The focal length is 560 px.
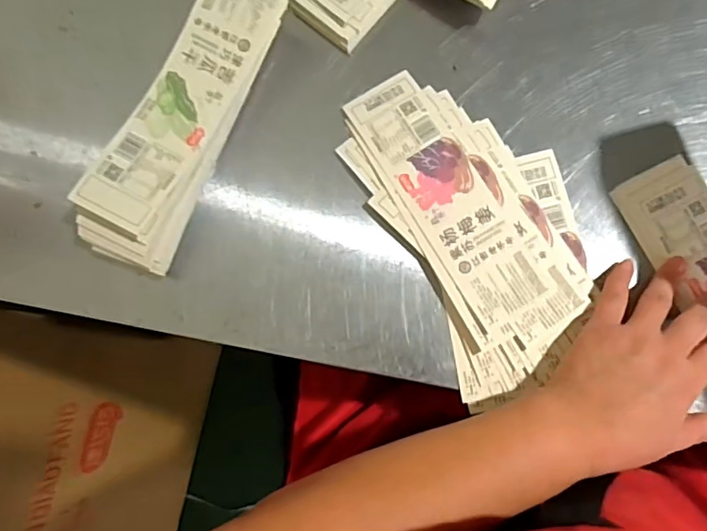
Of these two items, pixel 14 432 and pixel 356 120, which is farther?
pixel 14 432

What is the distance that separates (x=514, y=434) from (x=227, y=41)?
0.943 feet

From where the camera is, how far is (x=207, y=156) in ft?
1.194

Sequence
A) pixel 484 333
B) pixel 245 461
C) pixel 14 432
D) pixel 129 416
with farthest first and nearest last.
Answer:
pixel 245 461 > pixel 129 416 > pixel 14 432 > pixel 484 333

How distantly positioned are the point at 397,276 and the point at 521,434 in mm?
131

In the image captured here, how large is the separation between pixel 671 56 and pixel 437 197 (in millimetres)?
197

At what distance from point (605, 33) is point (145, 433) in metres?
0.694

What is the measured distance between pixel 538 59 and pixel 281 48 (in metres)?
0.175

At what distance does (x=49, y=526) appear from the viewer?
2.089ft

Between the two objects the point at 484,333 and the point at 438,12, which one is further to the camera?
the point at 438,12

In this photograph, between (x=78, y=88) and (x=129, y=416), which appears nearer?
(x=78, y=88)

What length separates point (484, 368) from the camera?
34.5cm

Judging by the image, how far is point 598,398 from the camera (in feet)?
0.956

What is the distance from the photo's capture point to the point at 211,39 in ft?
1.196

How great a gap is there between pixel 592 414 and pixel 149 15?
0.369m

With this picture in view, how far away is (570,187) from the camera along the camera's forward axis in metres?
0.361

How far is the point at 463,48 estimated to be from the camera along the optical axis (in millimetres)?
386

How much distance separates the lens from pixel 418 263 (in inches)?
14.17

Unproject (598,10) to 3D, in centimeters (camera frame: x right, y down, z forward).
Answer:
(17.7, -18.1, 38.8)

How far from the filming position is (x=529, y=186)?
36.0cm

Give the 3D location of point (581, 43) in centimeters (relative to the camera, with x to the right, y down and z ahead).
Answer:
(16.4, -15.6, 38.6)

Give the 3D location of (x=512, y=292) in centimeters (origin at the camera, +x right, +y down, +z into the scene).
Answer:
(10.3, 1.8, 34.3)

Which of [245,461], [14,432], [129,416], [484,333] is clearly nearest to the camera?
[484,333]
